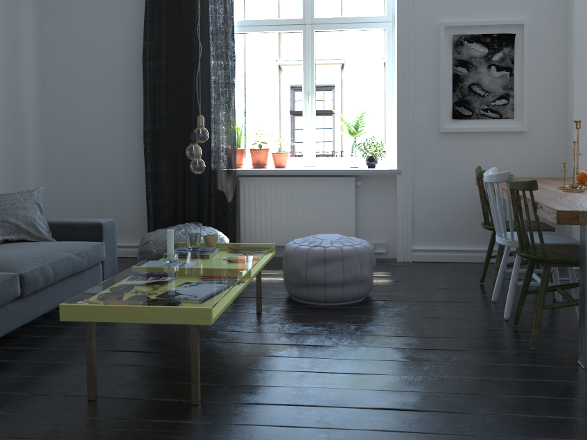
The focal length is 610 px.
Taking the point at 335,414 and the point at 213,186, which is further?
the point at 213,186

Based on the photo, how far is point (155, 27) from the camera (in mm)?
5006

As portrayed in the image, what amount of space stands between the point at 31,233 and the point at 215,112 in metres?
1.77

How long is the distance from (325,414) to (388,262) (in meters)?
2.84

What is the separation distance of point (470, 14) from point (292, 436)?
12.5 feet

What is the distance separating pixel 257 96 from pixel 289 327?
2.81 m

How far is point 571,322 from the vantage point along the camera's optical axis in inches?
134

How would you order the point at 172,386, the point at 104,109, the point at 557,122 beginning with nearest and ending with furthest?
1. the point at 172,386
2. the point at 557,122
3. the point at 104,109

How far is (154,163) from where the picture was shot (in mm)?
5178

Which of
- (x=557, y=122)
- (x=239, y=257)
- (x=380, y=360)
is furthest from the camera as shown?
(x=239, y=257)

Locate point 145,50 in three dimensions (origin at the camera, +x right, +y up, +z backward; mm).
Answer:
(-1248, 1421, -5060)

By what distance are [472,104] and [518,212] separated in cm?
201

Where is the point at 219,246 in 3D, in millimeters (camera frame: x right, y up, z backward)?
(-1134, -395, -9455)

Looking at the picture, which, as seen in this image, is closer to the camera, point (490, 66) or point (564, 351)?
point (564, 351)

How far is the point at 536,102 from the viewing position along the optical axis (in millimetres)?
4798

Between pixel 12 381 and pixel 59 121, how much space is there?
3209 mm

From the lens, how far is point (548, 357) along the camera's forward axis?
290 cm

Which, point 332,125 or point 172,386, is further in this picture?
point 332,125

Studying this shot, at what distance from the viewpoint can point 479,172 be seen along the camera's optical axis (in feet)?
13.0

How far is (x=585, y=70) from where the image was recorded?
4.53m

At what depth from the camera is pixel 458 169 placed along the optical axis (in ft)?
16.3

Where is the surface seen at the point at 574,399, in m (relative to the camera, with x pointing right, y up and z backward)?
(1.10, -0.70, -2.44)

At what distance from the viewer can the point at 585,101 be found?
456cm
